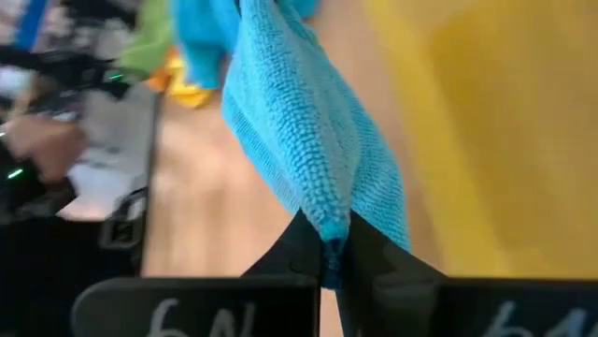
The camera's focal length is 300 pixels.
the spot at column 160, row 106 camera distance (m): 0.623
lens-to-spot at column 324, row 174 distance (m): 0.099
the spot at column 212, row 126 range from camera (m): 0.435
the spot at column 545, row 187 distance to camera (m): 0.156
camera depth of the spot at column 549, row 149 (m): 0.158
